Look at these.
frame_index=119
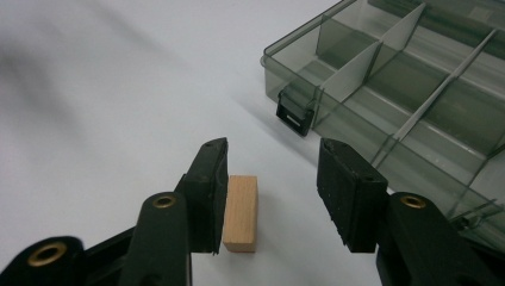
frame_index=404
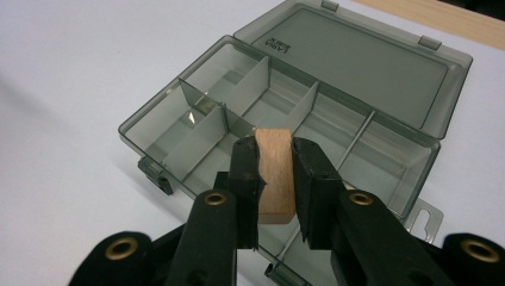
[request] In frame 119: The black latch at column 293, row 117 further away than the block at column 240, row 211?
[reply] Yes.
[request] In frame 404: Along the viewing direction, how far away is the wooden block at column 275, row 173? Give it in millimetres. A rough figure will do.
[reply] About 94 millimetres.
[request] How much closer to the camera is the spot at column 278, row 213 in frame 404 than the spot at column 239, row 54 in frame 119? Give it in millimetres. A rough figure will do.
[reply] 148 millimetres.
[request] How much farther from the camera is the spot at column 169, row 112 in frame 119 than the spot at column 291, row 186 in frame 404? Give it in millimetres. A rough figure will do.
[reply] 109 millimetres.
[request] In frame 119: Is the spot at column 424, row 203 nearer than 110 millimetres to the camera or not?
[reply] Yes.
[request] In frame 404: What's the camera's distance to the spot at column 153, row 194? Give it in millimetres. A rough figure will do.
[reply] About 209 millimetres.
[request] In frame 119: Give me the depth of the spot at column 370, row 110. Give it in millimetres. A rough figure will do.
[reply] About 193 millimetres.
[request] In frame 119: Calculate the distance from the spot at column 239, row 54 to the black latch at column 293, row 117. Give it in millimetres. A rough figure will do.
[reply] About 95 millimetres.
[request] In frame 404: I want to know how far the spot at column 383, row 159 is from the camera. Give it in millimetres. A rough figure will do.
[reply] About 215 millimetres.
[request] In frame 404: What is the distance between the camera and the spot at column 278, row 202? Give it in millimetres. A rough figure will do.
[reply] About 90 millimetres.
